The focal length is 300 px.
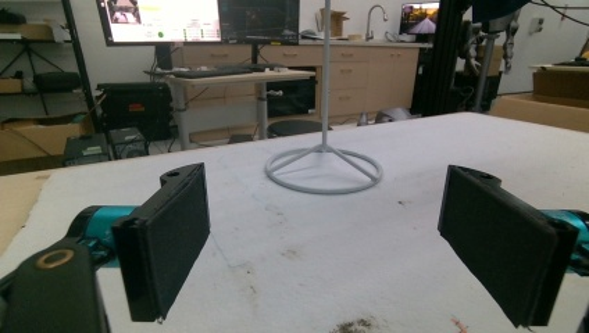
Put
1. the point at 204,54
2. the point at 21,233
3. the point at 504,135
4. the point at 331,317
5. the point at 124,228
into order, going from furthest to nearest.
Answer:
1. the point at 204,54
2. the point at 504,135
3. the point at 21,233
4. the point at 331,317
5. the point at 124,228

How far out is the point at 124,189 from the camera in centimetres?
31.5

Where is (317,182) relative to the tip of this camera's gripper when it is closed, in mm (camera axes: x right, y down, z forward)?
(15, 10, 221)

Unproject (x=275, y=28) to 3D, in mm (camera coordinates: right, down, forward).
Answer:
(-125, -908, 1973)

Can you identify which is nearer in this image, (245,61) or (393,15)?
(245,61)

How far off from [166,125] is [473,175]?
2.84 metres

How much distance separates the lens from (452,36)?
2010mm

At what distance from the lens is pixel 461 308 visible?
6.78 inches

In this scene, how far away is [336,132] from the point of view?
1.731ft

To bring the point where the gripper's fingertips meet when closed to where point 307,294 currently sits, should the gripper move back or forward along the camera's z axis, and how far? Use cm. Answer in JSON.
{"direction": "forward", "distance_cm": 6.9}

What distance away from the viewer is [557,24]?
11.048 feet

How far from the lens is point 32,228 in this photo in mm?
248

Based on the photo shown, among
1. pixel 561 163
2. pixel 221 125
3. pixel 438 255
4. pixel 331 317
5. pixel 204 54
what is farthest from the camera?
pixel 204 54

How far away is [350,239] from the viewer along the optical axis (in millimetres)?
235

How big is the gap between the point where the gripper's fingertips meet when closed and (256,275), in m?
0.11

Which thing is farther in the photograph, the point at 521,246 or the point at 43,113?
the point at 43,113

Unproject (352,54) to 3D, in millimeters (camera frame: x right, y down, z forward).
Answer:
(531, -1038, 2789)

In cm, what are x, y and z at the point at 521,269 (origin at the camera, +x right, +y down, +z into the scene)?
(5.2, 2.4, 6.8)

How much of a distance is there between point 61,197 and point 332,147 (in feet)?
1.02

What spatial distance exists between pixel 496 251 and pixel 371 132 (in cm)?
46.8

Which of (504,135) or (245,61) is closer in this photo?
(504,135)

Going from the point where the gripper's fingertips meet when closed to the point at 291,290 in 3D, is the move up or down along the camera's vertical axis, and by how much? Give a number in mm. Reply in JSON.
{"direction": "down", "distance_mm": 69}

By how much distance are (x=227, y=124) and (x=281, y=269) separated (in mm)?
2016

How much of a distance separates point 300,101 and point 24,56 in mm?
2375

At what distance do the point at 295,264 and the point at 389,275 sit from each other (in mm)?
63

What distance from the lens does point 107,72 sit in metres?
2.72

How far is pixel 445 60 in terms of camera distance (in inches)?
81.55
